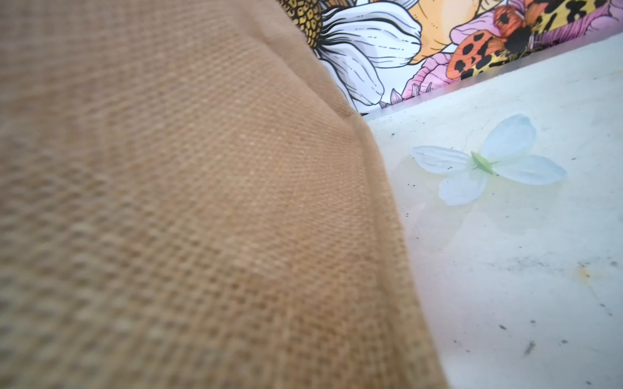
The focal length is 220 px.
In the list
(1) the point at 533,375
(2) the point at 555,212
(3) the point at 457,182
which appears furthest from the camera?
(3) the point at 457,182

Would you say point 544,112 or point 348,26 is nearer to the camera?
point 544,112

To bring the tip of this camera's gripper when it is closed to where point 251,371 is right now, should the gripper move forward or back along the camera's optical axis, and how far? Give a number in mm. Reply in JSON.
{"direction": "back", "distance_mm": 43}

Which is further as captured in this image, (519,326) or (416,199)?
(416,199)

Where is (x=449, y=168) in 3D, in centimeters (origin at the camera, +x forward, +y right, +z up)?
(21.8, 14.4, 3.3)

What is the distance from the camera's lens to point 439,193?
20.9cm

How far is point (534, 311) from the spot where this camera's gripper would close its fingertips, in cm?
15.5

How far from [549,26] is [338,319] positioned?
0.399m

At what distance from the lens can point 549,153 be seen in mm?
187

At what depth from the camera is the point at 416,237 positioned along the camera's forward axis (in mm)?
197

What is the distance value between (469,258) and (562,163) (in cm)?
10.9

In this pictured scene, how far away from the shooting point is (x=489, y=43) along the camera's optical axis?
0.269 metres

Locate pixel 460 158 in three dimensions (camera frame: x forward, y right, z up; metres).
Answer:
(0.219, 0.156, 0.042)

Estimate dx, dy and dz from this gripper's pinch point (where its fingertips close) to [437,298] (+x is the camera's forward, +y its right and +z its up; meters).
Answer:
(0.071, 0.100, -0.017)

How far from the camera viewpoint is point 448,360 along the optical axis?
14.6 cm

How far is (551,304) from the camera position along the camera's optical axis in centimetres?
13.9

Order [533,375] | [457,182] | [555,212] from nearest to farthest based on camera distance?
[533,375]
[555,212]
[457,182]

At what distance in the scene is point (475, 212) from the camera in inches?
7.35

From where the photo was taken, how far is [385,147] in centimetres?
26.8

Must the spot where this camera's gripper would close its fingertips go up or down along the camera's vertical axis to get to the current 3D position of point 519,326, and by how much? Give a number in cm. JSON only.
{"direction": "down", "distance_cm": 2.3}

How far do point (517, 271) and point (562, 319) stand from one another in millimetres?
31

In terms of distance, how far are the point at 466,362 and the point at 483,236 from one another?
0.289ft

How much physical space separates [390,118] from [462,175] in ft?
0.401

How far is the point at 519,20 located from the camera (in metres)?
0.251

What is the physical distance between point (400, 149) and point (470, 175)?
0.076 metres

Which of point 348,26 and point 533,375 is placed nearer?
point 533,375

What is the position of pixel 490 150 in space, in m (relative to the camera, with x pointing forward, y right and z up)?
(0.210, 0.178, 0.048)
